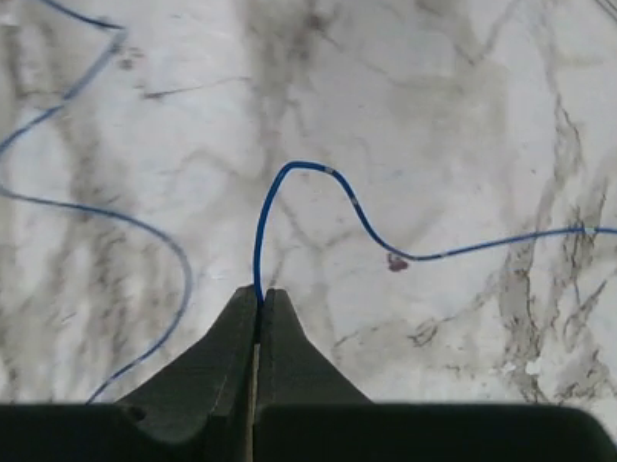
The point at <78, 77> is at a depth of 23.9 centimetres.
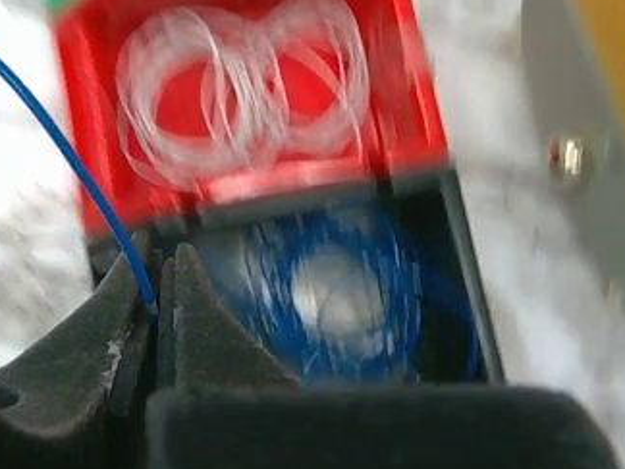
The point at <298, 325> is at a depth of 42.0 centimetres.
